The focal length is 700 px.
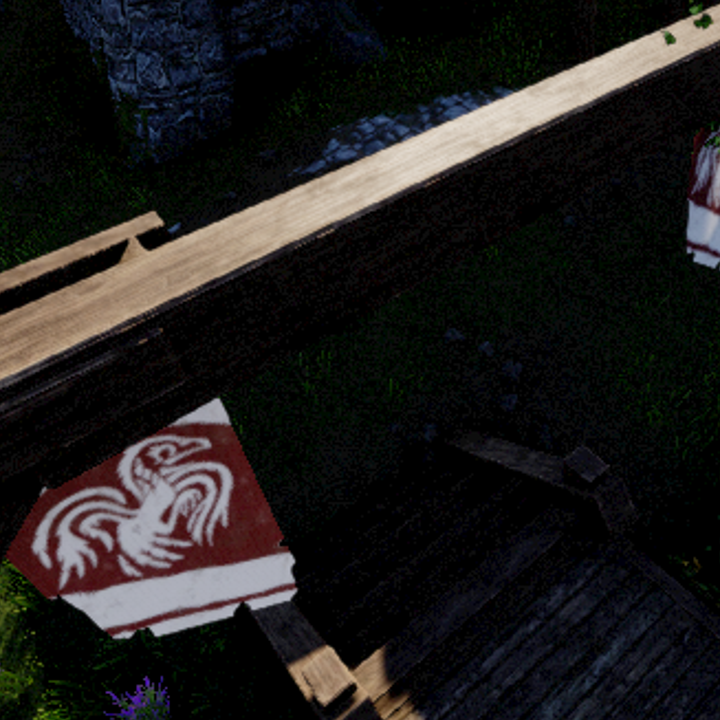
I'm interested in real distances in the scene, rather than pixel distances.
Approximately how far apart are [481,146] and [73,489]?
71.5 inches

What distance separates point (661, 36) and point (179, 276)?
6.47ft

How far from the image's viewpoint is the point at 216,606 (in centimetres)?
345

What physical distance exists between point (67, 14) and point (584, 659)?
19.4 metres

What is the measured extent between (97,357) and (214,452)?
4.22ft

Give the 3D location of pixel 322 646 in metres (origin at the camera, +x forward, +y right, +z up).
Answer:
(6.77, -0.25, -2.57)

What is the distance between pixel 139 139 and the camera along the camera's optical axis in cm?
1537

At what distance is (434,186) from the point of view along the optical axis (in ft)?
6.46

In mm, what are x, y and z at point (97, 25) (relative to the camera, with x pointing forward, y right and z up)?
(16438, -5583, 7457)

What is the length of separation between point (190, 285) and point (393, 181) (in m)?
0.62

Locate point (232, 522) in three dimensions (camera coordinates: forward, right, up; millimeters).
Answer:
(3215, -499, -680)

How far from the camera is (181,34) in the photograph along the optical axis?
14.2 m

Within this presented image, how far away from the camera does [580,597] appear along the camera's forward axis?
6537 mm

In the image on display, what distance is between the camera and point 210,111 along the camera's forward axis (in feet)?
49.1

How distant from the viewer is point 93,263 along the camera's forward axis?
2227mm

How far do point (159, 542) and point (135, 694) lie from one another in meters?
6.10

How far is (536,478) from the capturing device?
7.54 meters

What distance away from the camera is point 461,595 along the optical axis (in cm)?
674
